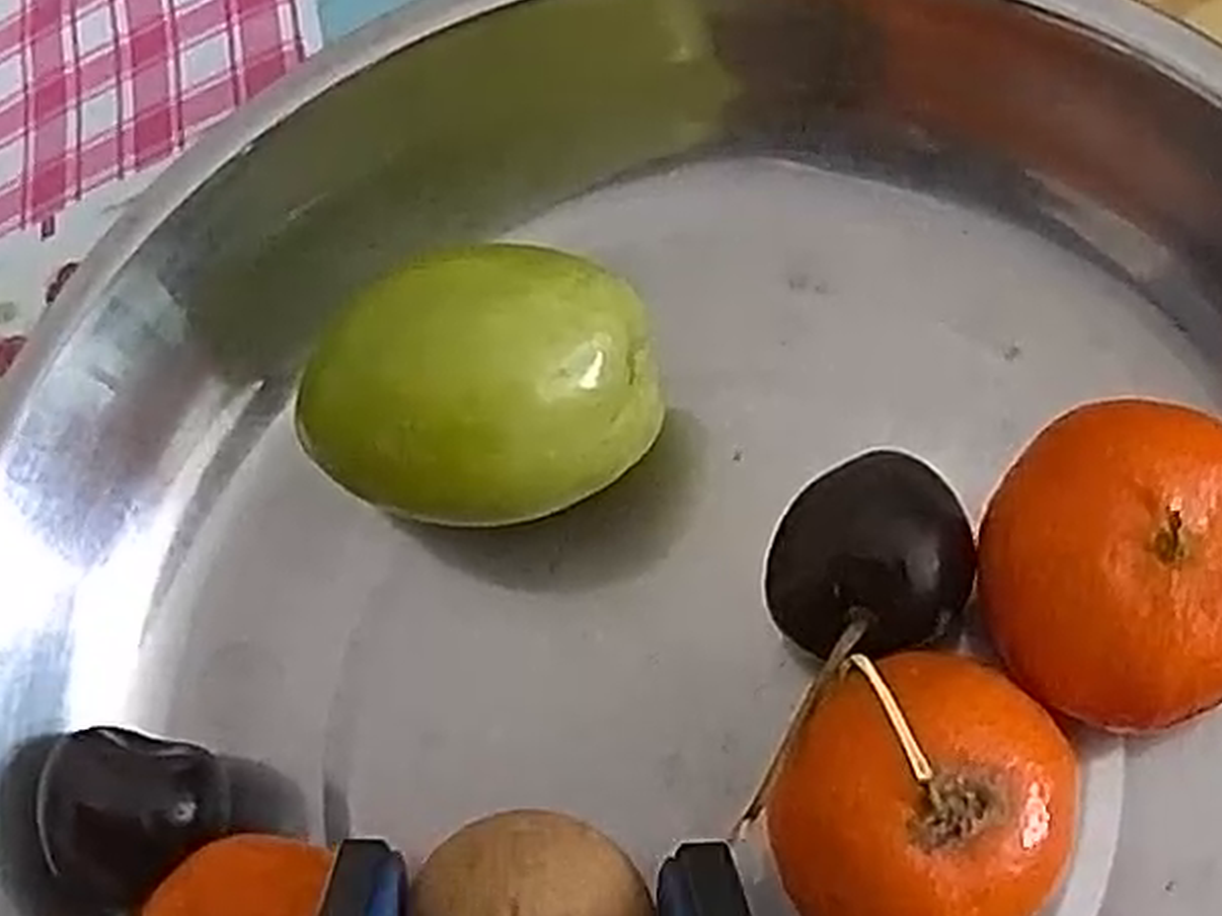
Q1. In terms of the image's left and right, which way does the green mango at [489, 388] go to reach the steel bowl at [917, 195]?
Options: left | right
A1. right

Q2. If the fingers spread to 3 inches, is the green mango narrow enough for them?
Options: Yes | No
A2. Yes

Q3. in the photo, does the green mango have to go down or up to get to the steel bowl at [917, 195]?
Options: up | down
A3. up

